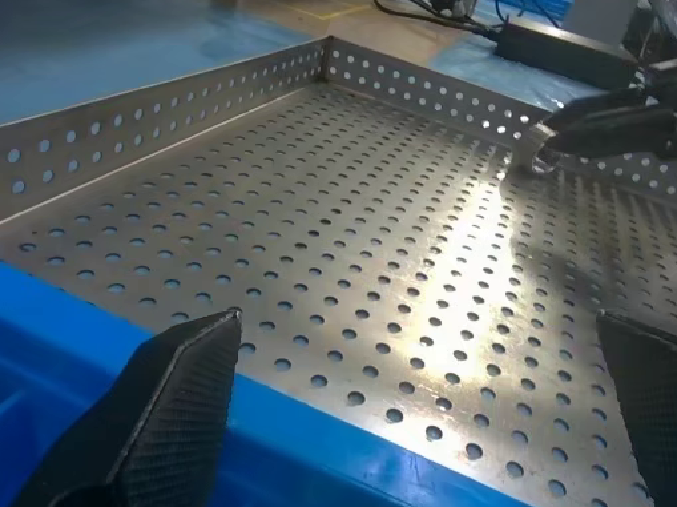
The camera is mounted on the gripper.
> Can you measure point (448, 88) to point (217, 218) (inches)? Answer in JSON.
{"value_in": 10.8}
> Find the real distance, not the image one, between point (194, 99) and point (466, 155). (in inches) Answer in JSON.
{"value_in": 8.1}
> Estimate the distance from the camera to point (444, 343). (in inches) Answer in JSON.
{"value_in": 8.5}
> Checking: how far is point (645, 374) from my camera right now (inches)? Answer in JSON.
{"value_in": 3.2}
> Point (448, 88) or point (442, 442), which one's closer? Answer in JSON.
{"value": "point (442, 442)"}
> What's the depth to point (194, 99) (inches)? Answer in JSON.
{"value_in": 12.6}
> From this vantage point, how far off is point (217, 218) (inches)? Answer in JSON.
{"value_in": 10.2}
